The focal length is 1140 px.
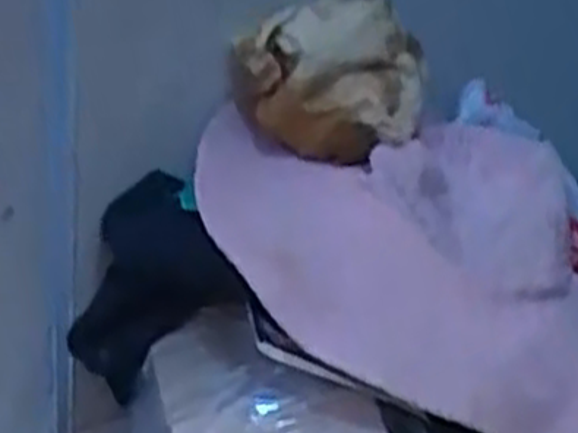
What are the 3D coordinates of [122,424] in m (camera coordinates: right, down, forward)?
(-0.126, 0.158, 0.867)

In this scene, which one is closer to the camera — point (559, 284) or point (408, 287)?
point (408, 287)

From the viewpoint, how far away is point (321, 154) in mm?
776

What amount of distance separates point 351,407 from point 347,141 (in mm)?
191

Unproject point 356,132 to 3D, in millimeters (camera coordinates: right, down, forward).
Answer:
(45, -56, 758)

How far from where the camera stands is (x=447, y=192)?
2.525 feet

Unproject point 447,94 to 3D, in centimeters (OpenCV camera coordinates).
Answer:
(10.8, -8.4, 78.0)

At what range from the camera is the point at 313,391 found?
675 millimetres

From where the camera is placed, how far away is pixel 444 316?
0.672 meters

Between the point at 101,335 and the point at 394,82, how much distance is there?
258 millimetres

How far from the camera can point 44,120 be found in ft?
2.171

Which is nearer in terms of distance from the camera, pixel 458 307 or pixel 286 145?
pixel 458 307

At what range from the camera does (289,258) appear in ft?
2.269

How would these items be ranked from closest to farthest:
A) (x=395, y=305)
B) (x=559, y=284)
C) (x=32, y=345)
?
1. (x=395, y=305)
2. (x=559, y=284)
3. (x=32, y=345)

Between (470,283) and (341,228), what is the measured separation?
0.280 feet

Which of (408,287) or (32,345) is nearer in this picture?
(408,287)

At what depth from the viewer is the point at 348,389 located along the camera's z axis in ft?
2.181

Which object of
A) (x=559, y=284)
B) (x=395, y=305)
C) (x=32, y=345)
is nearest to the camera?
(x=395, y=305)

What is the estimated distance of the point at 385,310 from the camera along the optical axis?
2.159 ft

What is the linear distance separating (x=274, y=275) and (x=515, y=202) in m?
0.200

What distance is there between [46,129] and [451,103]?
278 mm

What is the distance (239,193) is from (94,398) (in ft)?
0.714

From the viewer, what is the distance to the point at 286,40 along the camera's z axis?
710 mm
